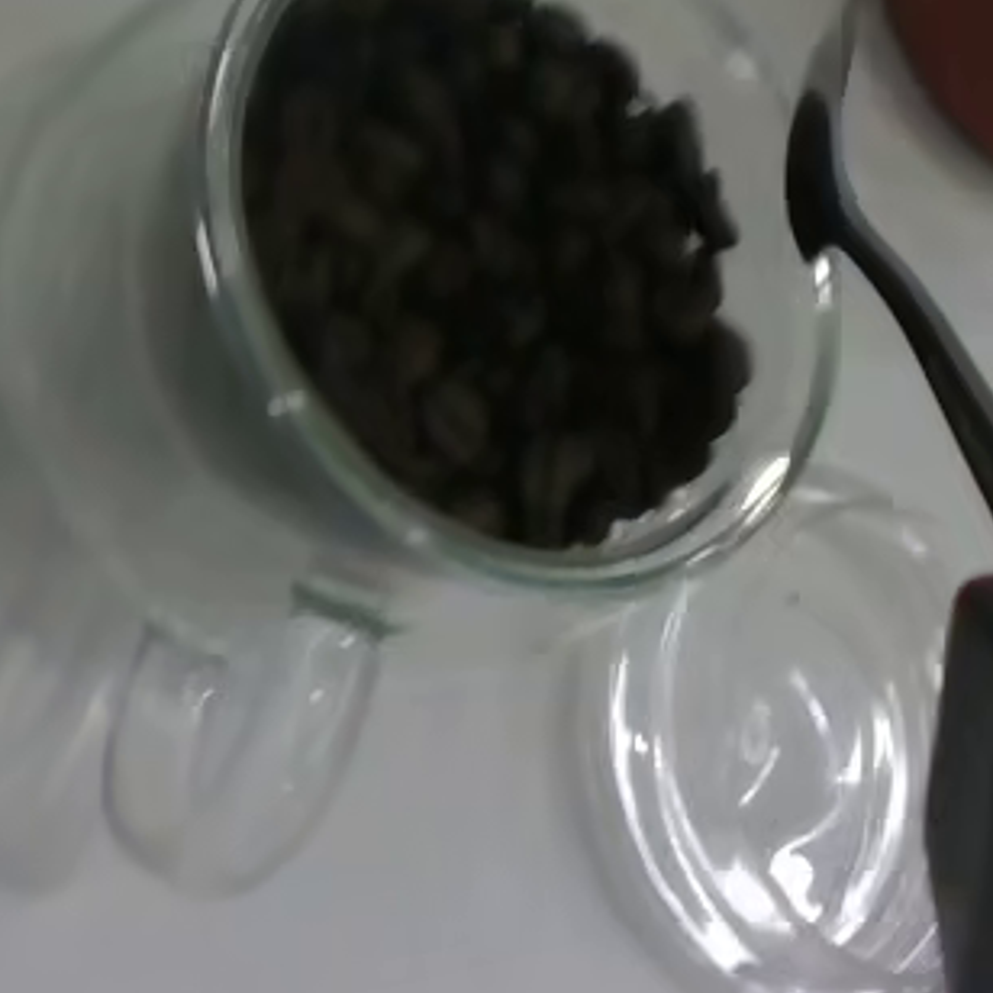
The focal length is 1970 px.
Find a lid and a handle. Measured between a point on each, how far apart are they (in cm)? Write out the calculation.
Lid: at (759, 701), depth ~ 32.2 cm
Handle: at (230, 749), depth ~ 27.2 cm
Offset in the image plane ~ 8.2 cm
Depth offset = 32.2 - 27.2 = 5.0 cm
Total distance = sqrt(offset in the image plane**2 + depth offset**2) = sqrt(8.2**2 + 5.0**2) = 9.6 cm
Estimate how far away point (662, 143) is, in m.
0.243
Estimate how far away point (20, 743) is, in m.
0.257
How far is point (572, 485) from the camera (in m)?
0.220
